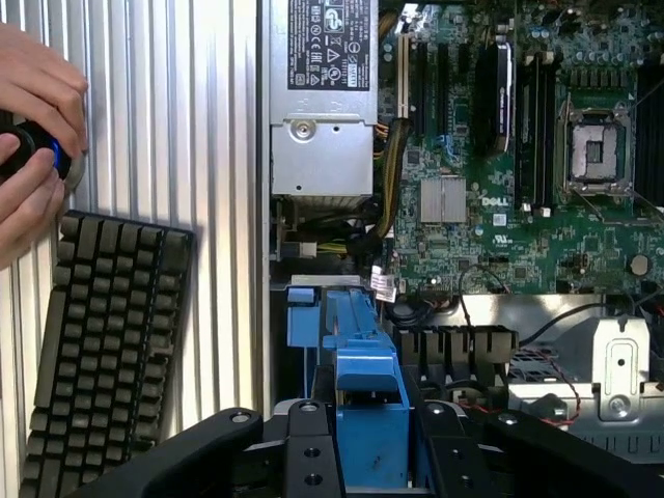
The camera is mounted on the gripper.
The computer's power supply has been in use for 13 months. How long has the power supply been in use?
13 months
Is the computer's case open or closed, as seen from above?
Open
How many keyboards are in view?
There is one keyboard.
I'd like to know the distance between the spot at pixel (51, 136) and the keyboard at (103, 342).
20.0 cm
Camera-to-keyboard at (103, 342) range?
39.4 cm
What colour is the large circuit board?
Green
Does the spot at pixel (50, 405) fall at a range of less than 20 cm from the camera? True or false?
false
